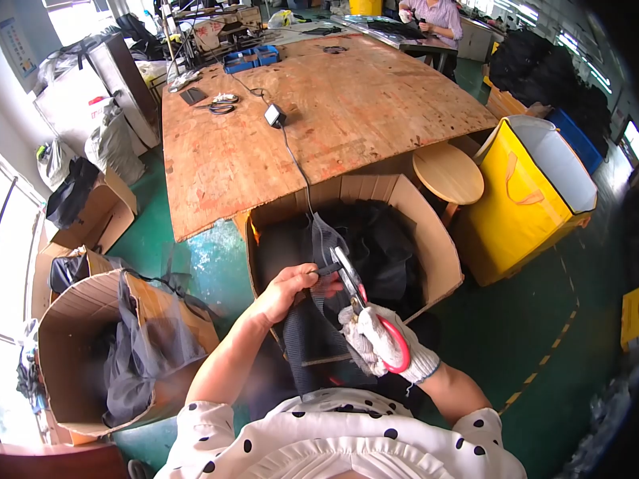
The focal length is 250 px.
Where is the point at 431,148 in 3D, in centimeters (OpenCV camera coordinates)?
(42.5, -33.4, 80.3)

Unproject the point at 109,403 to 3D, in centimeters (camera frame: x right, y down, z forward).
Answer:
(-52.9, 43.7, 35.0)

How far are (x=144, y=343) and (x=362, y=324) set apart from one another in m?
0.516

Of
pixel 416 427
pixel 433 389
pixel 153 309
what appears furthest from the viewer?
pixel 153 309

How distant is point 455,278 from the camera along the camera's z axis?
60.7 centimetres

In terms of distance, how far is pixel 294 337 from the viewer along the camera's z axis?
13.77 inches

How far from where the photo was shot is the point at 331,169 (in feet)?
1.839

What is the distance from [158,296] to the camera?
65.3 cm

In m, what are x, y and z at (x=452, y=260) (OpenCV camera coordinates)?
(0.375, 0.055, 0.618)

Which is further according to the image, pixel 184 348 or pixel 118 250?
pixel 118 250

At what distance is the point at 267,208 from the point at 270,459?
666 millimetres

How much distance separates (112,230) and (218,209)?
159.4 centimetres

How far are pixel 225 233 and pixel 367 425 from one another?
1.280 m

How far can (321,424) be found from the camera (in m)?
0.246

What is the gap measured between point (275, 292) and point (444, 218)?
705 millimetres

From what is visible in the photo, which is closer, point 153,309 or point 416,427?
point 416,427

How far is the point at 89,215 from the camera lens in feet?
4.193

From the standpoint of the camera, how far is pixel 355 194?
0.827 m

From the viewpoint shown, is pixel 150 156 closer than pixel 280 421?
No

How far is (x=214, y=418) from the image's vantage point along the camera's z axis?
25.3 cm

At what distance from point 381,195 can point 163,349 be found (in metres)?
0.807

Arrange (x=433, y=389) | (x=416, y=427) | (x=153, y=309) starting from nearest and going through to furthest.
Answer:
1. (x=416, y=427)
2. (x=433, y=389)
3. (x=153, y=309)

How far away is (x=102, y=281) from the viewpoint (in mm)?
551
